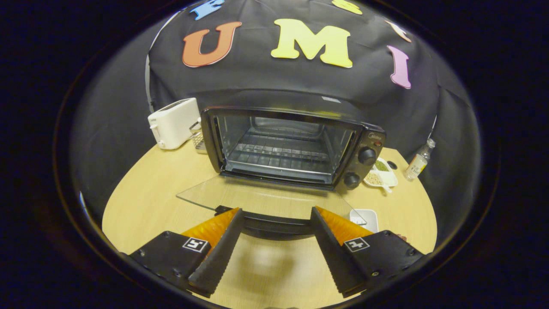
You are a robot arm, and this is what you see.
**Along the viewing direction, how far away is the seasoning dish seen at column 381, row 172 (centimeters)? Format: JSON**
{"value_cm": 36.1}

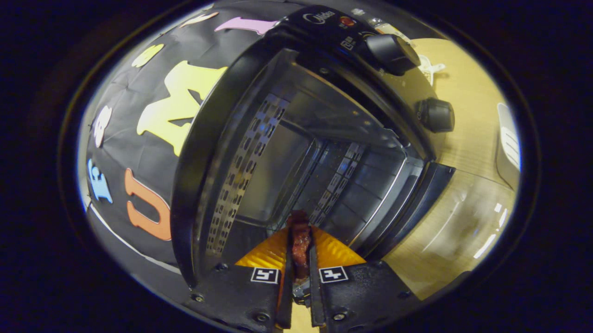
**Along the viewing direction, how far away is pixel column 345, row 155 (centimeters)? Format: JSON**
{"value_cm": 19.4}

